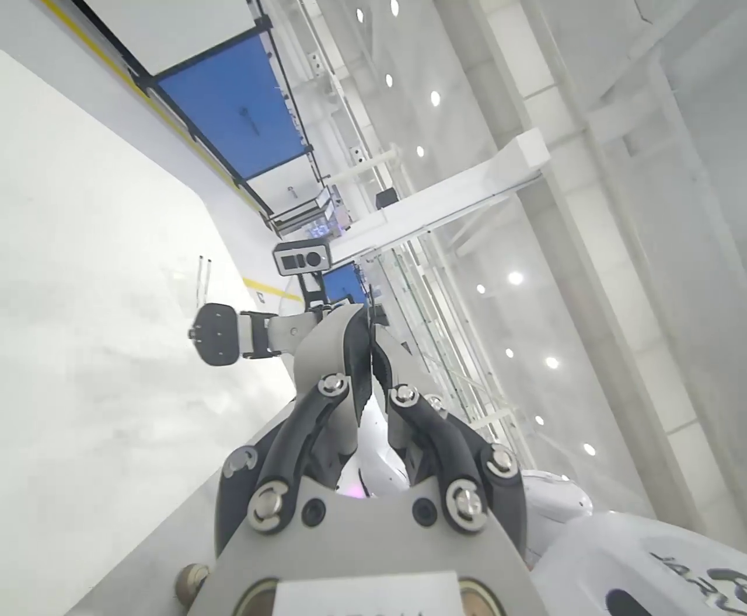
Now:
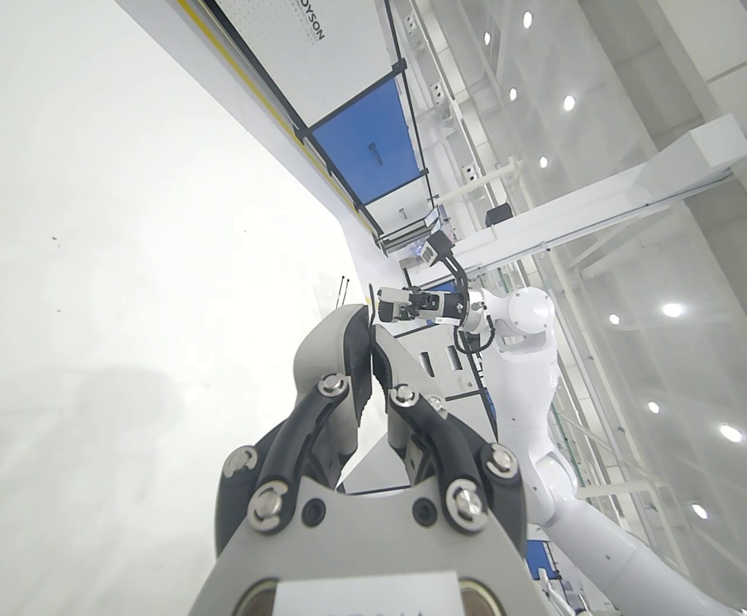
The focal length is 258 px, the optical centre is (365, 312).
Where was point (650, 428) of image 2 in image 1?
[508, 368]
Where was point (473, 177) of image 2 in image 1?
[361, 159]
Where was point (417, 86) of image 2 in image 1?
[293, 51]
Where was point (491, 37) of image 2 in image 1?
[363, 16]
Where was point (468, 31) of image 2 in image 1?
[340, 3]
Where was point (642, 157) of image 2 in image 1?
[488, 154]
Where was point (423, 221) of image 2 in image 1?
[316, 202]
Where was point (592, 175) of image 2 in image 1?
[456, 166]
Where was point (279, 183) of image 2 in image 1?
[88, 142]
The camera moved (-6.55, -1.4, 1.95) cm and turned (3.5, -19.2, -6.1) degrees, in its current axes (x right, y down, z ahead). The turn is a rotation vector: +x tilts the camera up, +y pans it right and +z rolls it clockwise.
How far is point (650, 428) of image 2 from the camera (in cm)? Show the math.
Match in image 1: (508, 368)
Lens distortion: small
Without the rotation = (508, 368) rotated by (-3.5, 19.2, 6.1) degrees = (647, 431)
Shift in x = 647 - 650 = -3 px, too small to triangulate
Depth by eye ≈ 332.5 cm
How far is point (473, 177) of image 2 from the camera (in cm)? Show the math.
Match in image 1: (361, 159)
Lens distortion: small
Without the rotation = (361, 159) rotated by (-3.5, 19.2, 6.1) degrees = (465, 176)
Shift in x = 465 - 473 = -8 px, too small to triangulate
Depth by eye ≈ 378.1 cm
